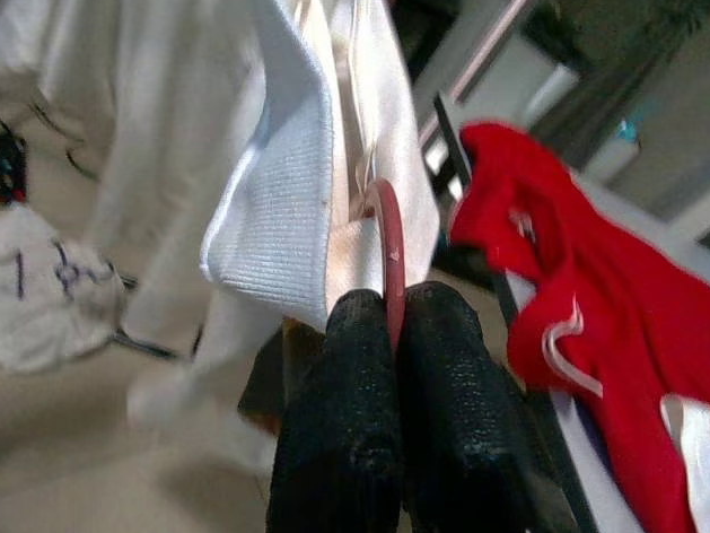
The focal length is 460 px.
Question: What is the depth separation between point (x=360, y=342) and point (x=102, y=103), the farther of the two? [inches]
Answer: 19.1 inches

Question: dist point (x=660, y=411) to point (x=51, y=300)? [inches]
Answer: 40.1 inches

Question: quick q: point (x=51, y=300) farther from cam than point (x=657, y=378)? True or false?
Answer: true

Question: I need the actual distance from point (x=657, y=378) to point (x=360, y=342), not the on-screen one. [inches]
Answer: 16.7 inches

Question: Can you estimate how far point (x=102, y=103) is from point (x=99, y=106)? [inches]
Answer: 0.2 inches

